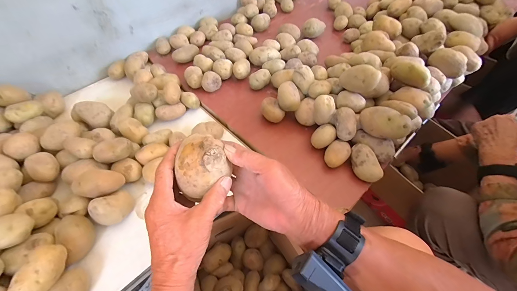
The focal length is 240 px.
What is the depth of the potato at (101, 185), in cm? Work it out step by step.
Opposite edges: (71, 189), (123, 175)
Physical size ≈ 10.5 cm
Apparent size = √((123 - 71)² + (189 - 175)²) = 54 px
Distance = focal length · physical size / apparent size = 240 · 10.5 / 54 = 46.7 cm
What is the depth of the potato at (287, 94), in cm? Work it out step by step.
Opposite edges: (289, 80), (289, 111)
Physical size ≈ 7.5 cm
Apparent size = 111 - 80 = 31 px
Distance = focal length · physical size / apparent size = 240 · 7.5 / 31 = 58.1 cm
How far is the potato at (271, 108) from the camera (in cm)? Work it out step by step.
Opposite edges: (264, 99), (279, 122)
Physical size ≈ 7.0 cm
Apparent size = √((279 - 264)² + (122 - 99)²) = 27 px
Distance = focal length · physical size / apparent size = 240 · 7.0 / 27 = 62.2 cm
